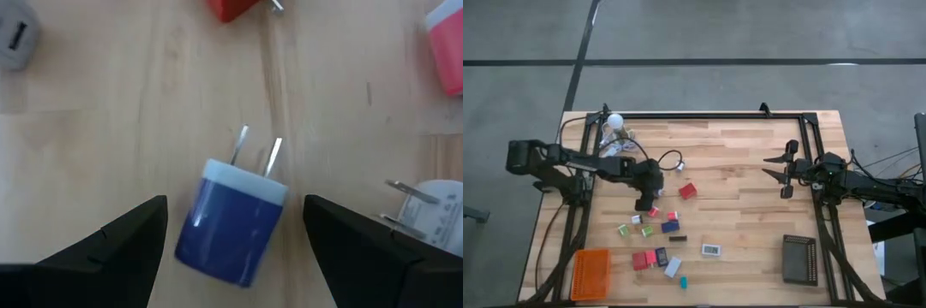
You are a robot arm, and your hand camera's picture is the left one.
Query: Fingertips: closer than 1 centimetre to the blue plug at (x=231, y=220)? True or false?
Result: False
